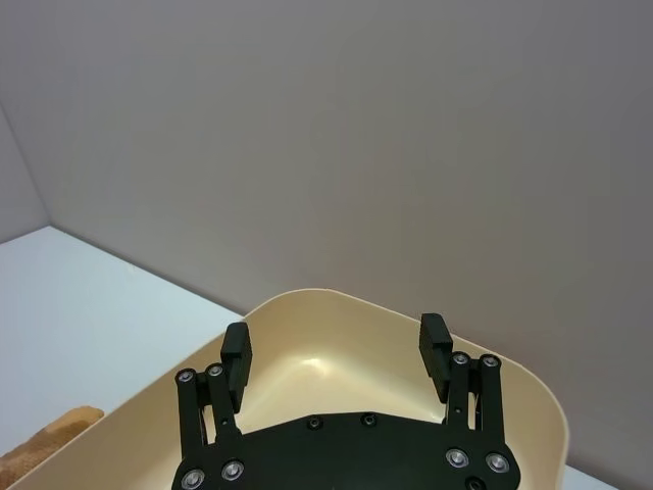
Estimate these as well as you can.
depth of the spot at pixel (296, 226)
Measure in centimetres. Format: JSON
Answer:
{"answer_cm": 35}
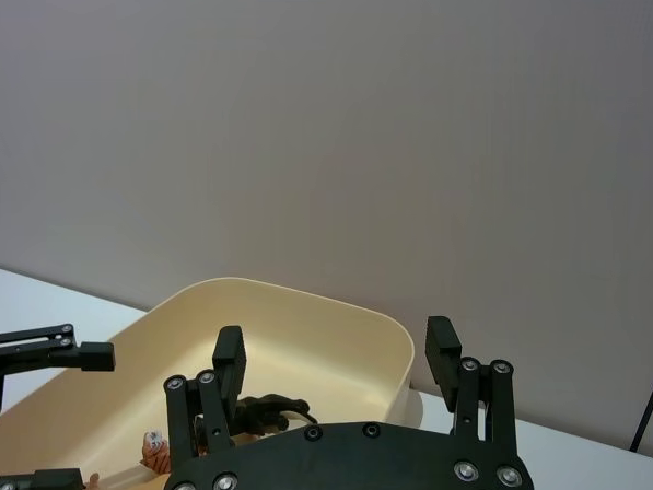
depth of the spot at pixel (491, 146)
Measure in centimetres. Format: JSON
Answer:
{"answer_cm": 28}
